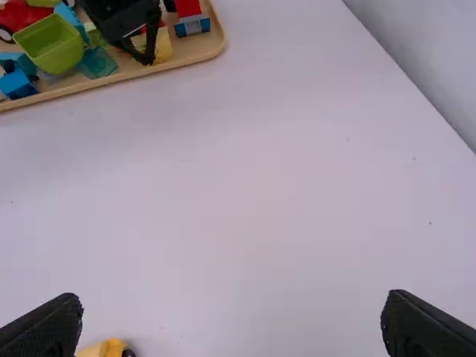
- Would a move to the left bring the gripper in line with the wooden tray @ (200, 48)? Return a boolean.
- True
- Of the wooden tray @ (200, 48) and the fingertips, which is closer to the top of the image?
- The wooden tray @ (200, 48) is closer to the top edge than the fingertips.
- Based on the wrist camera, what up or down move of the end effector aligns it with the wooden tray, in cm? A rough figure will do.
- Shift 6 cm up to line up.
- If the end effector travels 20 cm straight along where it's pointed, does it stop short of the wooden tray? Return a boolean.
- True
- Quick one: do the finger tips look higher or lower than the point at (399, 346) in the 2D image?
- In the 2D image, the finger tips appear higher than the point at (399, 346).
